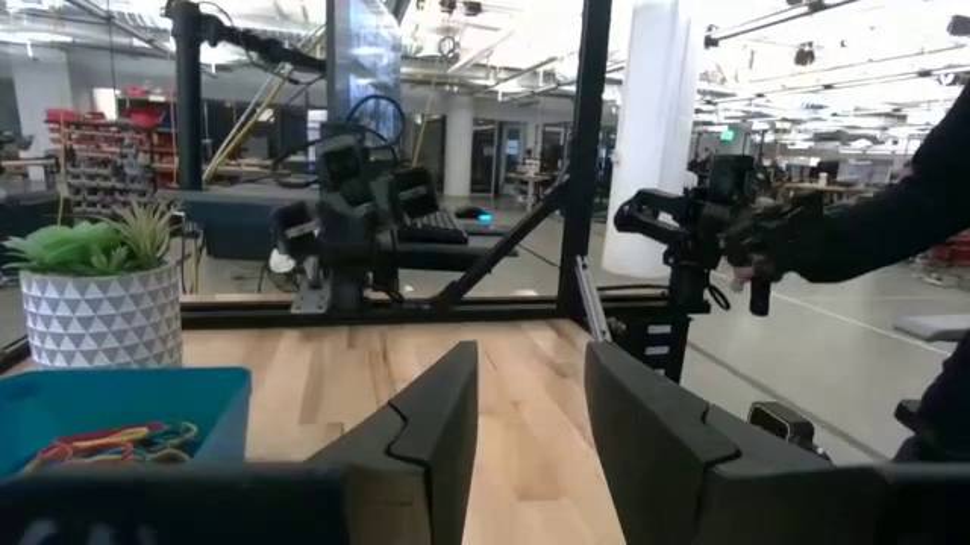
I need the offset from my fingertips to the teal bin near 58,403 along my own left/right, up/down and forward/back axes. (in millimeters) left: 318 millimetres, down: 147 millimetres and forward: 196 millimetres
